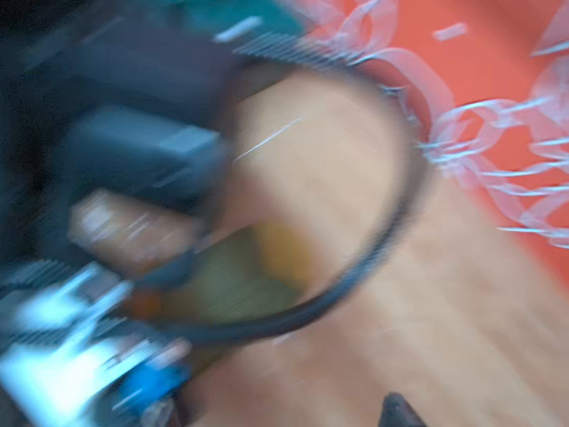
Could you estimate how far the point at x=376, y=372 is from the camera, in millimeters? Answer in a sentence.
The point at x=376, y=372 sits 328 millimeters from the camera.
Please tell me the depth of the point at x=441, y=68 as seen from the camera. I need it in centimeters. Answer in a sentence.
The depth of the point at x=441, y=68 is 56.5 centimeters.
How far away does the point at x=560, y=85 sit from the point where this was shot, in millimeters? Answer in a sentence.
The camera is separated from the point at x=560, y=85 by 474 millimeters.
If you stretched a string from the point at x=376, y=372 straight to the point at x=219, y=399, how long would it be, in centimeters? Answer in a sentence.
The vector from the point at x=376, y=372 to the point at x=219, y=399 has a length of 14.8 centimeters.
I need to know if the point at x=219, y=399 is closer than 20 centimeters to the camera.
no
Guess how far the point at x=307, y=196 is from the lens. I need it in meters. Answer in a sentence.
The distance from the camera to the point at x=307, y=196 is 0.414 meters.
